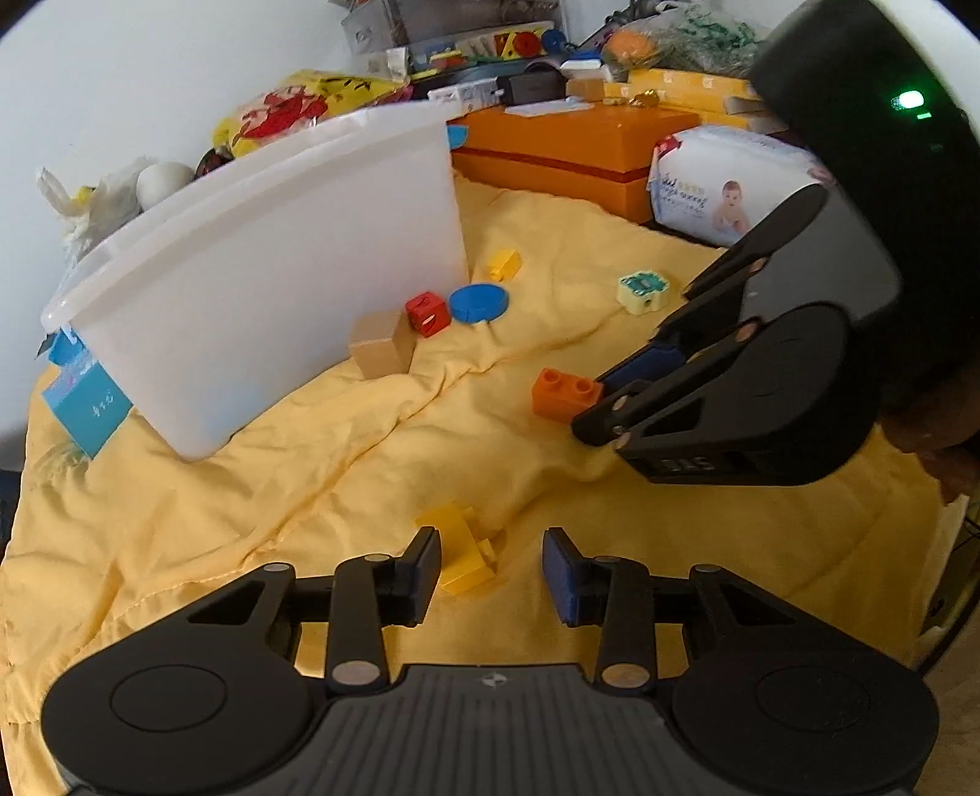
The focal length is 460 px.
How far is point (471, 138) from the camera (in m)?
0.458
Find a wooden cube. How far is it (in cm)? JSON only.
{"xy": [383, 338], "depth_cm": 24.9}
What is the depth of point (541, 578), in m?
0.160
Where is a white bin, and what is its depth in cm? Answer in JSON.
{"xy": [236, 288], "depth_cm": 20.7}
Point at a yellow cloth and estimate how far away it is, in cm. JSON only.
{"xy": [124, 537], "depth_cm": 20.5}
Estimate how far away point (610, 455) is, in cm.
19.3
